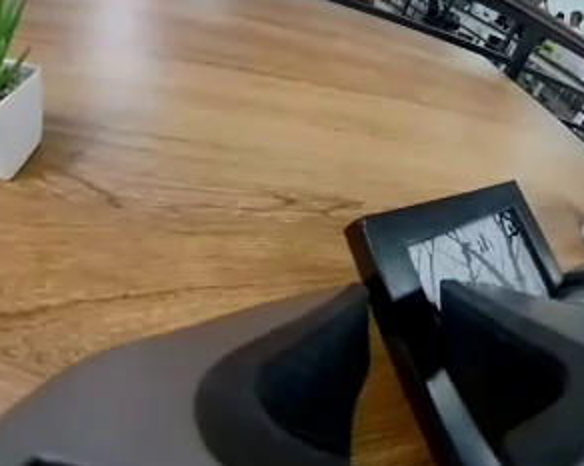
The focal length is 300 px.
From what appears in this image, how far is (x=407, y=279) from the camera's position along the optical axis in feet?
0.349

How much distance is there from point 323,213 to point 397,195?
61 millimetres

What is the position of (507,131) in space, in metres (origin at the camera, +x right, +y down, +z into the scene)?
(0.299, -0.133, 0.334)

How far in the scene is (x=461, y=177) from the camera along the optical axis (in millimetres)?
239

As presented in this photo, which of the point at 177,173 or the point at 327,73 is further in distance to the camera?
the point at 327,73

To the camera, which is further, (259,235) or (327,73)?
(327,73)

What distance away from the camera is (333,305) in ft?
0.299

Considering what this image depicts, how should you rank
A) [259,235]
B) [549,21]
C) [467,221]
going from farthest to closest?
1. [549,21]
2. [259,235]
3. [467,221]

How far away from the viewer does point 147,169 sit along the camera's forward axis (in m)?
0.183

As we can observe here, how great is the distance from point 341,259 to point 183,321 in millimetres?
83

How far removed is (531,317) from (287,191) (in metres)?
0.154

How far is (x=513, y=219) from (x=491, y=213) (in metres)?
0.018

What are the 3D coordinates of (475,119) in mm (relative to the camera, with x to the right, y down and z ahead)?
(240, -145, 330)

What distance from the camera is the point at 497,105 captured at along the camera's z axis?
1.306ft

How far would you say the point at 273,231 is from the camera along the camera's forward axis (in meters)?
0.174

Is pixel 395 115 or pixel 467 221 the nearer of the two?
pixel 467 221

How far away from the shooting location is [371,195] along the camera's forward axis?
205 millimetres

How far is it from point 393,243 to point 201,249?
3.81 inches

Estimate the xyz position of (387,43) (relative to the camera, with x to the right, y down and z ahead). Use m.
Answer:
(0.160, -0.350, 0.464)

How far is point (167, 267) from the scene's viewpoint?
152 millimetres

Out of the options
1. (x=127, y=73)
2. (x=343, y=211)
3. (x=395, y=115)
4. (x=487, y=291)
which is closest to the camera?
(x=487, y=291)

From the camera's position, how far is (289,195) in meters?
0.193

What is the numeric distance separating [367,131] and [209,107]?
0.136 meters
